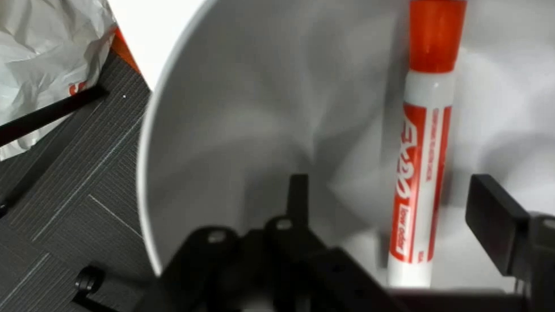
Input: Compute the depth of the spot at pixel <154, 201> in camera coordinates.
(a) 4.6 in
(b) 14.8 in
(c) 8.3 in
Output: (a)
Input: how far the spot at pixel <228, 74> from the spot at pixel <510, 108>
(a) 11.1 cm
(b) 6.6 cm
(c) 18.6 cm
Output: (a)
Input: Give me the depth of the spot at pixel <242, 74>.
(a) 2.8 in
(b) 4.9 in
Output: (b)
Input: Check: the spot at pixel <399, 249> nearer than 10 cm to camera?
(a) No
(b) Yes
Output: (a)
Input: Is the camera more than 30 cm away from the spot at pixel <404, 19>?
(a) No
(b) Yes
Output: (a)
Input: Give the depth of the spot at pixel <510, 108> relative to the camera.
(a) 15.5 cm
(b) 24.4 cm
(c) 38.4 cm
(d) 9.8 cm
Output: (a)
